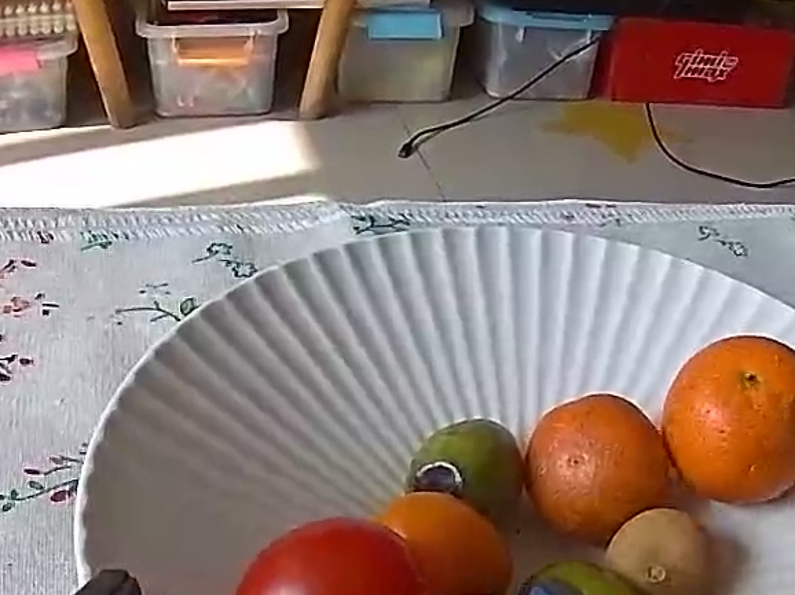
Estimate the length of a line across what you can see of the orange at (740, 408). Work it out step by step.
Actual size ≈ 4.0 cm
Edges: (740, 335), (740, 502)
Size in pixels = 502 - 335 = 167 px
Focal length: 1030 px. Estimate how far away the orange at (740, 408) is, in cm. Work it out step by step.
Distance = focal length * actual size / size in pixels = 1030 * 4.0 / 167 = 24.7 cm
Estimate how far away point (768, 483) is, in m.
0.232
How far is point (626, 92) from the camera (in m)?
1.257
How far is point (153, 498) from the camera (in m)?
0.223
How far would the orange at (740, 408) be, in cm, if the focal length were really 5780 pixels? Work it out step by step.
Distance = focal length * actual size / size in pixels = 5780 * 4.0 / 167 = 138.4 cm
